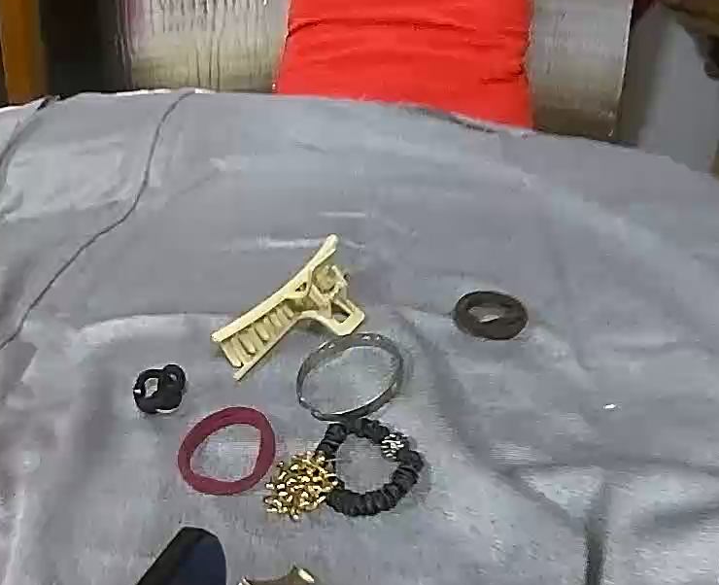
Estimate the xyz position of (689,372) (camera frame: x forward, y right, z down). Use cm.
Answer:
(32.7, 20.3, 4.7)

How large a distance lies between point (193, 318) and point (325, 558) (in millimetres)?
209

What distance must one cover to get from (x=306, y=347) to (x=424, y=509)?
0.462 ft

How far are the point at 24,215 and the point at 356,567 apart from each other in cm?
61.2

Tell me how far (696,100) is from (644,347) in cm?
88.9

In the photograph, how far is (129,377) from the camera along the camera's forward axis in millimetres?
354

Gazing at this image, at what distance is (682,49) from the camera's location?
94.7cm

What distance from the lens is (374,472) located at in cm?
27.3

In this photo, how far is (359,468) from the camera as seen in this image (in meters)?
0.28

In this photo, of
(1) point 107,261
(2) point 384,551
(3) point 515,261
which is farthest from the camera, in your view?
(1) point 107,261

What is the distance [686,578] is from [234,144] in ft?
2.17

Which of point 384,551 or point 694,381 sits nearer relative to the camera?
point 384,551

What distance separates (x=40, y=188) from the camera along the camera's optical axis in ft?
2.18

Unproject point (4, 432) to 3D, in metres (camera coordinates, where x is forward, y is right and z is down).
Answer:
(0.319, -0.226, 0.078)

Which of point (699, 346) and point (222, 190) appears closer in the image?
point (699, 346)

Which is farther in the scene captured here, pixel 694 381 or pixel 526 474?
pixel 694 381

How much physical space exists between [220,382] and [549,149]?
53.1 cm

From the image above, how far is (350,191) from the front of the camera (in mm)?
590

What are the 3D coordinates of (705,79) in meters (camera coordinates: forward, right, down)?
(0.960, 0.642, -0.435)

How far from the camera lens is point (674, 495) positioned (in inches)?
9.27

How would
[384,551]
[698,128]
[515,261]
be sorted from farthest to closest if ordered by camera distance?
[698,128] → [515,261] → [384,551]

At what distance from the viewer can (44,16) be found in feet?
2.98

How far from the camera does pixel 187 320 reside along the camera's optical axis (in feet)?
1.29
